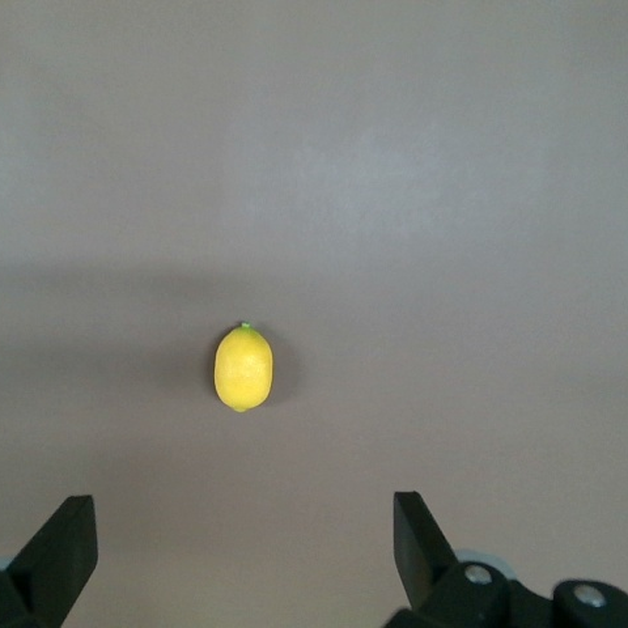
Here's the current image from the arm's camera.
the lemon forward offset from the fingertips along the approach axis: 35 centimetres
the lemon side relative to gripper (left/right): Left
